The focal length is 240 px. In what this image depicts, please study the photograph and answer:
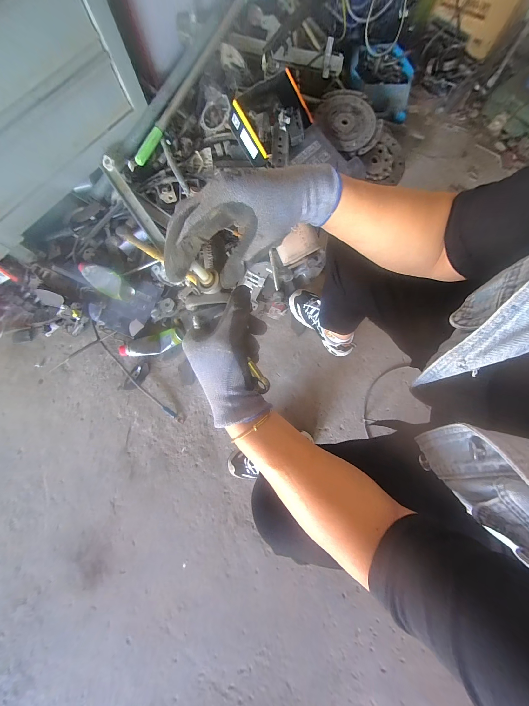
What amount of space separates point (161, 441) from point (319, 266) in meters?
0.773

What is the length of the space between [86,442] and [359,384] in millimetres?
893

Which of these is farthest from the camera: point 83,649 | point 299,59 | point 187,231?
point 299,59

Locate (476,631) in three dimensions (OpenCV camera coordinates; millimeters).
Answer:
(131, 171, 149)

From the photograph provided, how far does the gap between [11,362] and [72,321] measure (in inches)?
9.27

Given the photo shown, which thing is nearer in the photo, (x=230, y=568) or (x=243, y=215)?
(x=243, y=215)

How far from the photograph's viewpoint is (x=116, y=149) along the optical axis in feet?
2.539

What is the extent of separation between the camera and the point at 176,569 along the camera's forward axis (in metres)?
0.695

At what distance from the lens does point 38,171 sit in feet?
2.244

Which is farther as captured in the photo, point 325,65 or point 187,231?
point 325,65

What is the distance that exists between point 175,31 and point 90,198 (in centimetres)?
56.9

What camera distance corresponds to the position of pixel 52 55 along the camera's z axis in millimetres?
548

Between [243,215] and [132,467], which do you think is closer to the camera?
[243,215]

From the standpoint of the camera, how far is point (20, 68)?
528mm

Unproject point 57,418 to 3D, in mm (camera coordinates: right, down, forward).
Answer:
(-656, 209, 768)

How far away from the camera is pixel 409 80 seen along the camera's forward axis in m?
0.932

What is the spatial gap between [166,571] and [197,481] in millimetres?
249

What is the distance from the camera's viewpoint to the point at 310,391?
811 millimetres

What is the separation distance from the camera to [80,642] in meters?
0.656

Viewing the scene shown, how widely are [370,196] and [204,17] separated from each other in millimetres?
1100

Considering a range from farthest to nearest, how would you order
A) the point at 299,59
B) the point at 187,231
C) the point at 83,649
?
the point at 299,59, the point at 83,649, the point at 187,231

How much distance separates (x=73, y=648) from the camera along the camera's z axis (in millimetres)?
654

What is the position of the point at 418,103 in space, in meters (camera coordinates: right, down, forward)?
(0.611, -0.988, 0.959)
